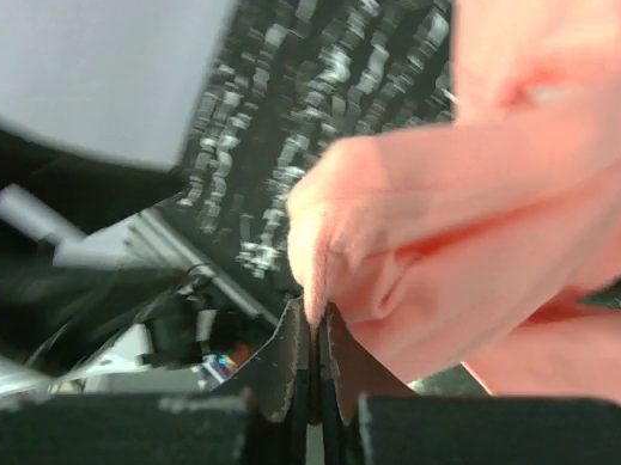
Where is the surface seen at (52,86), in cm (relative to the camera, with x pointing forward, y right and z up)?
(64.3, -34.9, 19.7)

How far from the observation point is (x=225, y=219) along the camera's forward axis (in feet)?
2.257

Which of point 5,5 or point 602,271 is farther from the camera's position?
point 5,5

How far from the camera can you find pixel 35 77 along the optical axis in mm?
625

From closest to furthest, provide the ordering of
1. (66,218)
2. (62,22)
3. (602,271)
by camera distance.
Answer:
(66,218) → (602,271) → (62,22)

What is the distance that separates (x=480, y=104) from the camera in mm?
447

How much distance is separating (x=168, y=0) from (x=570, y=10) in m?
0.541

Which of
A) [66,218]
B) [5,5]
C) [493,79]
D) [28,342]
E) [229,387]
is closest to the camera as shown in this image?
[229,387]

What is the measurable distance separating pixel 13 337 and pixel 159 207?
607mm

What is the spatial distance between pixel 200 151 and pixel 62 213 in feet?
1.594

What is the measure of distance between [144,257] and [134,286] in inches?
25.23

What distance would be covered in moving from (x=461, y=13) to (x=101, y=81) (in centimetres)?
49.7

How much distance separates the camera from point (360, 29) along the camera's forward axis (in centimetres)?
56.0

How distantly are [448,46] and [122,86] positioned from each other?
47.5 centimetres

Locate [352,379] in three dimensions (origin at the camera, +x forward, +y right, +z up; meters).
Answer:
(0.085, 0.008, -0.027)

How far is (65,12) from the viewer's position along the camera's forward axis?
0.614 metres

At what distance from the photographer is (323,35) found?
0.594 m

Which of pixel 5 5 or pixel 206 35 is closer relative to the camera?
pixel 5 5

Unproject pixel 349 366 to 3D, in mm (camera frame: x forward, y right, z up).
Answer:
(92, 8, -27)

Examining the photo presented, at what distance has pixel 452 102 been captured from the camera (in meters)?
0.482

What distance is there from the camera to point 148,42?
2.299 ft

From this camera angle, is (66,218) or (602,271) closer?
(66,218)

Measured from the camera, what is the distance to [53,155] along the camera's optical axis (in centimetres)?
24.5
